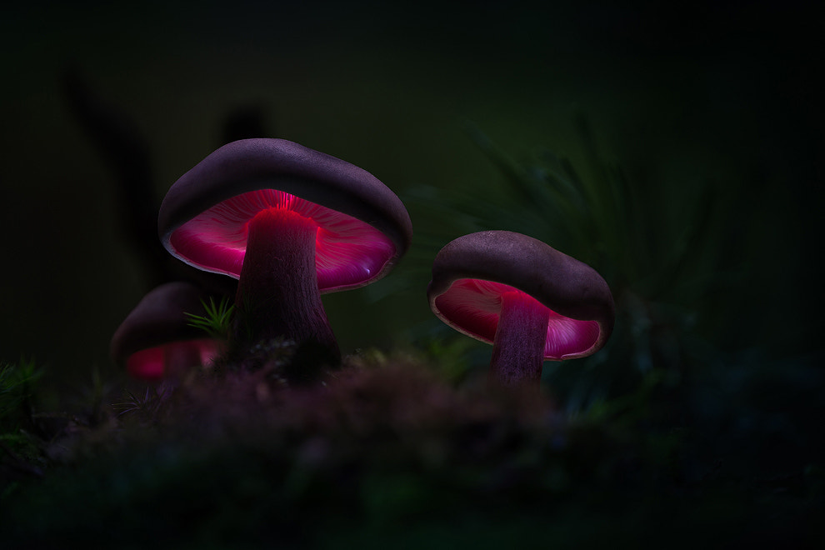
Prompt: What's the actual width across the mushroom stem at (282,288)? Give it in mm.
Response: 23 mm

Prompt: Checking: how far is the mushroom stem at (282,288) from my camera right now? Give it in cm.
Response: 15.4 cm

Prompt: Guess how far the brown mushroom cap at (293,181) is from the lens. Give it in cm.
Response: 12.7 cm

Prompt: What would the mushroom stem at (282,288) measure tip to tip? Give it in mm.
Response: 44 mm

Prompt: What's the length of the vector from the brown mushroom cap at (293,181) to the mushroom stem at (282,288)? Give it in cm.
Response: 3.8 cm

